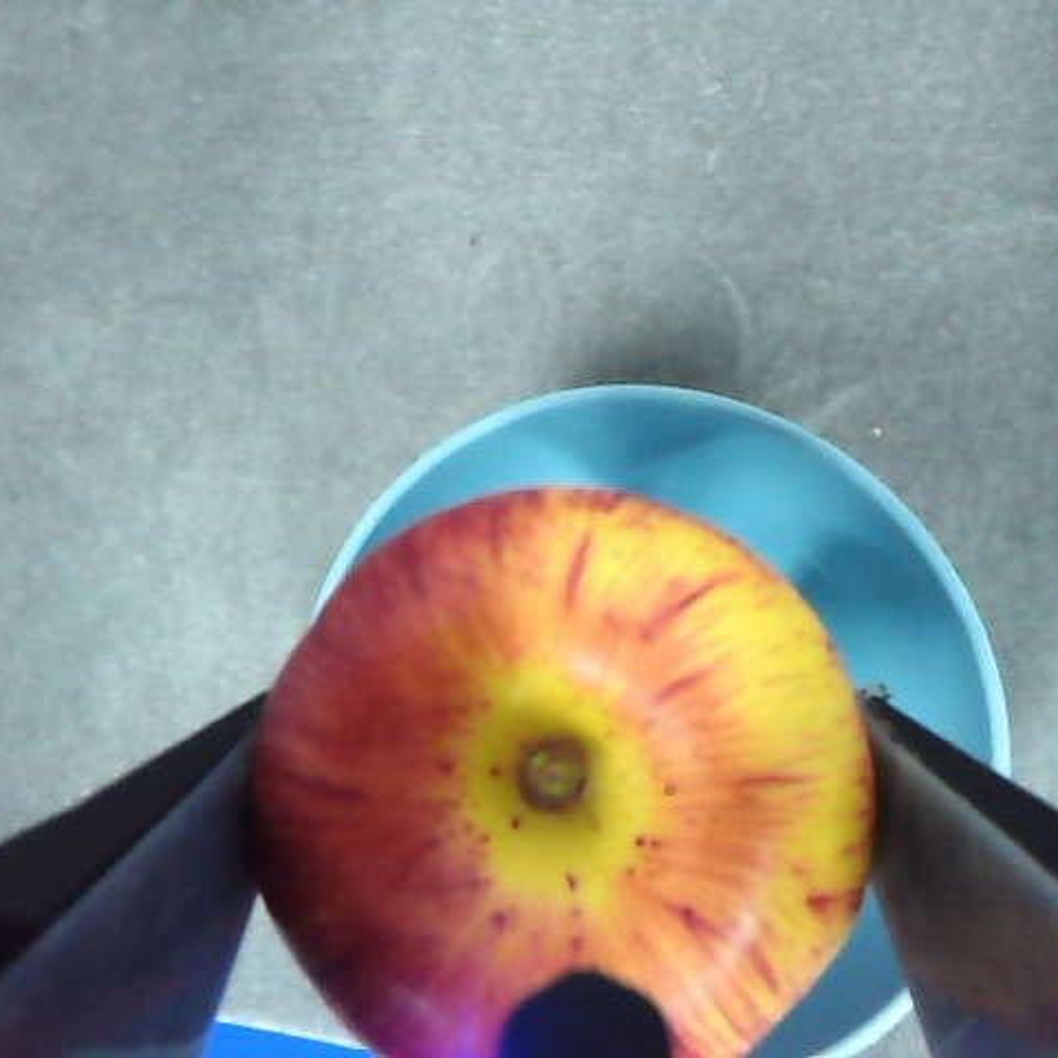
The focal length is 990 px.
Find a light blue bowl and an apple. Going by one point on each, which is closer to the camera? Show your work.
Light blue bowl: pixel (704, 452), depth ≈ 19.1 cm
Apple: pixel (563, 743), depth ≈ 9.6 cm
Depths: 9.6 < 19.1
Answer: apple
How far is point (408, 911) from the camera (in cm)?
9.3
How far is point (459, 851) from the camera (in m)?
0.09
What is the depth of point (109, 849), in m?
0.09
